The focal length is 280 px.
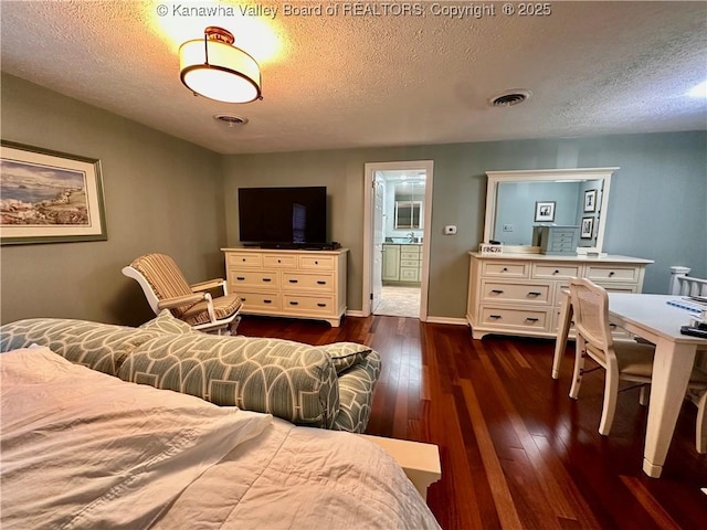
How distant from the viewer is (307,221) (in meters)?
3.53

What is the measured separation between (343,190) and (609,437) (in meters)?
3.19

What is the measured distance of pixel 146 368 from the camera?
0.82 m

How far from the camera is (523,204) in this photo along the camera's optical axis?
319 cm

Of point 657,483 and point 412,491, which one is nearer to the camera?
point 412,491

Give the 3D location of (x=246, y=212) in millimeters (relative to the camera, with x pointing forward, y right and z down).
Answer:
(3633, -1373, -676)

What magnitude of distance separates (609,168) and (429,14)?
2780 millimetres

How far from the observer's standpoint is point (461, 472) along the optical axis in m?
1.39

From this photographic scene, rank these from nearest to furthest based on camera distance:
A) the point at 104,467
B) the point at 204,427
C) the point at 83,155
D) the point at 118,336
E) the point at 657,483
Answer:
the point at 104,467 < the point at 204,427 < the point at 118,336 < the point at 657,483 < the point at 83,155

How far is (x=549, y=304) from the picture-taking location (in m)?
2.83

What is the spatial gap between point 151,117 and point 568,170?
13.5 feet

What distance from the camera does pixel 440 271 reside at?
3.49 meters

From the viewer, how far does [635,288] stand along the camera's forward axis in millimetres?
2650

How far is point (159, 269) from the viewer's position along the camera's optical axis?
96.9 inches

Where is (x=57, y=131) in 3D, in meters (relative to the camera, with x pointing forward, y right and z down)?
(2.08, -2.18, -0.98)

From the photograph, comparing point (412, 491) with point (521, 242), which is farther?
point (521, 242)

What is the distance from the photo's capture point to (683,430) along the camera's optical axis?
1.68m

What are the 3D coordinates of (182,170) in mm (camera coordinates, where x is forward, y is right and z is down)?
(3180, -1924, -1065)

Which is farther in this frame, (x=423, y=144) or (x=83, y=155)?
(x=423, y=144)

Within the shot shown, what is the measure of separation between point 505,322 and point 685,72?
222 centimetres

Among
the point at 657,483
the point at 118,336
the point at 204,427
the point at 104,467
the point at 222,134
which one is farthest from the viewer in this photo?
the point at 222,134

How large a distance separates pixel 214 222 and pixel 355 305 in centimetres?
217

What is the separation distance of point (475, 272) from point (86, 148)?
3753mm
